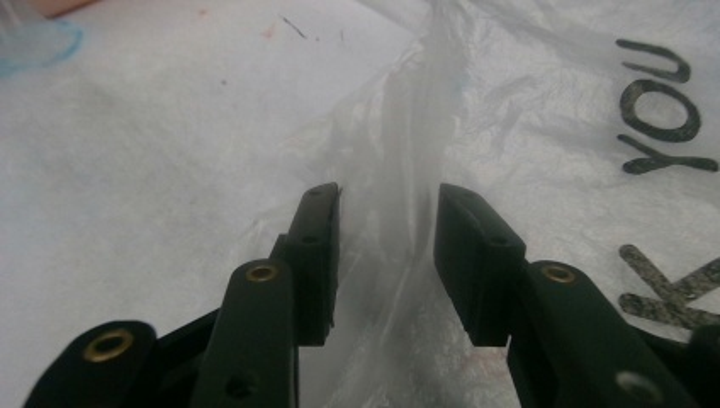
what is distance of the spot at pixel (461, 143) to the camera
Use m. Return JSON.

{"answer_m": 0.119}

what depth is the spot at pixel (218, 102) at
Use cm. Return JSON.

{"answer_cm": 15.6}

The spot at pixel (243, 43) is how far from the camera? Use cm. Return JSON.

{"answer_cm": 17.6}

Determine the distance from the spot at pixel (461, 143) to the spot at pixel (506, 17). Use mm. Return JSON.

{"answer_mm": 87}

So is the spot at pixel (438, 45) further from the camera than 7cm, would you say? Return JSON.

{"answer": true}

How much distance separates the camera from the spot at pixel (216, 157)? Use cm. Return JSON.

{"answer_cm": 14.0}

